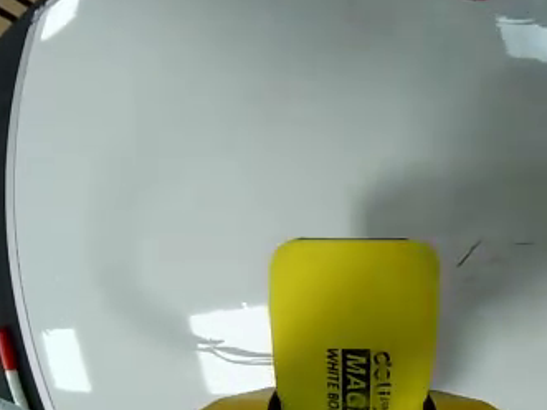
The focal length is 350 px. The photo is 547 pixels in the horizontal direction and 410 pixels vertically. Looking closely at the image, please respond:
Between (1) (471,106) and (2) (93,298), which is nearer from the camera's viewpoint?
(1) (471,106)

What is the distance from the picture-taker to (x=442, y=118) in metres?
0.16

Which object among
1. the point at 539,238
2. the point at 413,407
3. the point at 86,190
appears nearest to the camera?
the point at 413,407

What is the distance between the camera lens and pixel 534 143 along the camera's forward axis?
14.7 centimetres

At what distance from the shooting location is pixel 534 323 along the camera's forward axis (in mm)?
138

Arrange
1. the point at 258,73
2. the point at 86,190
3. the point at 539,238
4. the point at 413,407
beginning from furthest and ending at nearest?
1. the point at 86,190
2. the point at 258,73
3. the point at 539,238
4. the point at 413,407

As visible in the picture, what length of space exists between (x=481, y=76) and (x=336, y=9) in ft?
0.31

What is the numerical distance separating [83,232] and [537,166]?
11.23 inches

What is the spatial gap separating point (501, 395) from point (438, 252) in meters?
0.09

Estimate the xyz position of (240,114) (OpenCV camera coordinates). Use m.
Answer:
(-0.020, -0.051, 0.193)

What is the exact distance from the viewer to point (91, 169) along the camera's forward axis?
22.2 cm

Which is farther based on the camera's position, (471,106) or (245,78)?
(245,78)

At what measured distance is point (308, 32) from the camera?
0.618 ft

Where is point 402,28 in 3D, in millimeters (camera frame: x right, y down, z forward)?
(68, -104, 173)

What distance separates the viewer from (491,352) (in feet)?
0.47

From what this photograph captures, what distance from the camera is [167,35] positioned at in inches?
8.55

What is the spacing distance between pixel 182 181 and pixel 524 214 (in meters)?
0.19

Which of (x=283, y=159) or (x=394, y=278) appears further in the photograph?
(x=283, y=159)

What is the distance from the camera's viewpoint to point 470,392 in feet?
0.47

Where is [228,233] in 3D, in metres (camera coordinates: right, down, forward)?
(-0.024, 0.015, 0.187)

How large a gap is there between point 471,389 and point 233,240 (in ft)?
0.50

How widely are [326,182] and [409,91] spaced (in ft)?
0.22

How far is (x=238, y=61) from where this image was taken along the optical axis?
19.8cm
